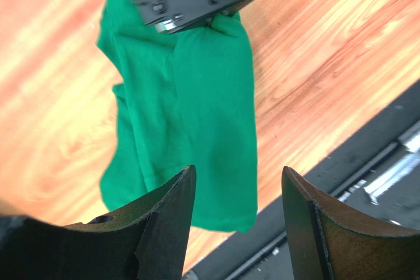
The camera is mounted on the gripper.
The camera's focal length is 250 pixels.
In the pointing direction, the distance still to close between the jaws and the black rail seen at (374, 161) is 63mm.
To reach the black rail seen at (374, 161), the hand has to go right.
